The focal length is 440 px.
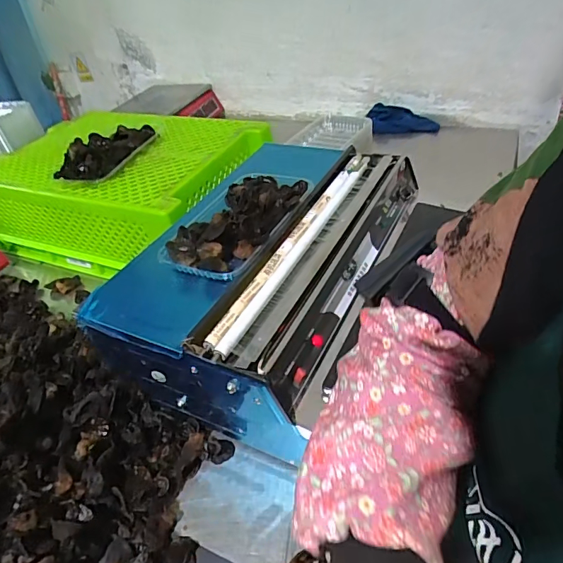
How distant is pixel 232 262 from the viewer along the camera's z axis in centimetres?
55.8

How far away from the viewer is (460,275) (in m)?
0.28

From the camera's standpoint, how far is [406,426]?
0.26 m

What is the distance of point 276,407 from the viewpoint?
443 millimetres

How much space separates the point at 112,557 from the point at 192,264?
12.87 inches

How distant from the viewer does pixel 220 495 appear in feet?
1.66

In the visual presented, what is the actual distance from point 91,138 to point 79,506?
0.61 m

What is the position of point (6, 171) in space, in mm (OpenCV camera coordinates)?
(-561, -224, 894)

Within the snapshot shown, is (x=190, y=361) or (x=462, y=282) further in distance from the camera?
(x=190, y=361)

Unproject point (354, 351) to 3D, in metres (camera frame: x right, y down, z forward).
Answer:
(0.060, 0.057, 0.357)

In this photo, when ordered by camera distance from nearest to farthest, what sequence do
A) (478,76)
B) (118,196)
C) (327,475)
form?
1. (327,475)
2. (118,196)
3. (478,76)

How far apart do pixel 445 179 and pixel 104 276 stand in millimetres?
924

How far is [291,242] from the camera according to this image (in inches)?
22.80

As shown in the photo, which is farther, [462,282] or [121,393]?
[121,393]

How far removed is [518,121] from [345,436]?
46.49 inches

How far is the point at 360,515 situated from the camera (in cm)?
21.9

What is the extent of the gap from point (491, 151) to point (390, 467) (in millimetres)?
1162

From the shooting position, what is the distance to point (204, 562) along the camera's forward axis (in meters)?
0.45

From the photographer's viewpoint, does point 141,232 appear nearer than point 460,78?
Yes

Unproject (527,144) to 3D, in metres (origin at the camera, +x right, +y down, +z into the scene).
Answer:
(0.641, -0.357, 1.144)

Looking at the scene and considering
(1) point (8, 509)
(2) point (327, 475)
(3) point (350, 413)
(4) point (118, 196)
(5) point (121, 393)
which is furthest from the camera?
(4) point (118, 196)

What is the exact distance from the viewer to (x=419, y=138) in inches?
48.21

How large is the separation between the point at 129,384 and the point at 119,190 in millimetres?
343
